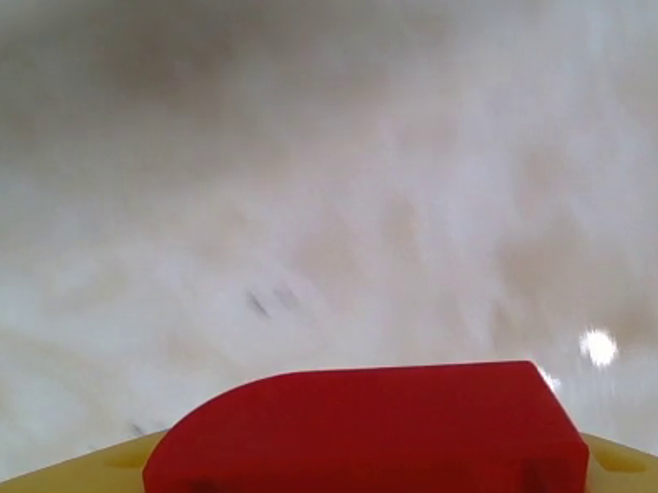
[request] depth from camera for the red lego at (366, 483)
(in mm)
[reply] 69 millimetres from the camera.
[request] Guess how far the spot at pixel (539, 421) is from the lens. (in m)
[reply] About 0.073 metres from the camera.
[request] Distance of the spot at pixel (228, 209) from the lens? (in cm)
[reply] Around 19.4 centimetres.
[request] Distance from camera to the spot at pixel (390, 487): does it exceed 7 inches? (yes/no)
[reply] no
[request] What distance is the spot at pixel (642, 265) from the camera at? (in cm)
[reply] About 20.7 centimetres.
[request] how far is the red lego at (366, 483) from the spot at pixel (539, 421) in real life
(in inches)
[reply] Around 0.8 inches, point to point.
